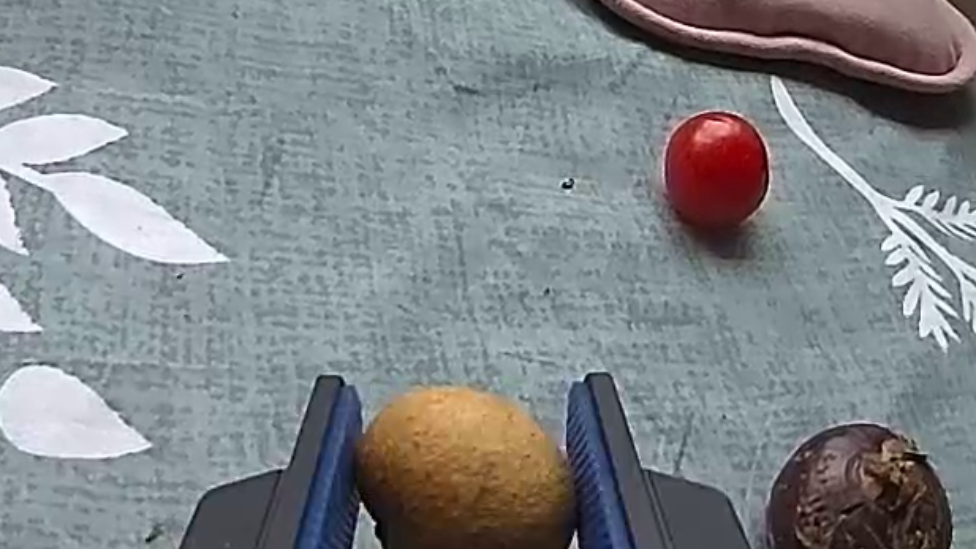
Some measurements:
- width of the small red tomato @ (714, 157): 2.8cm
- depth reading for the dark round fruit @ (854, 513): 17.0cm
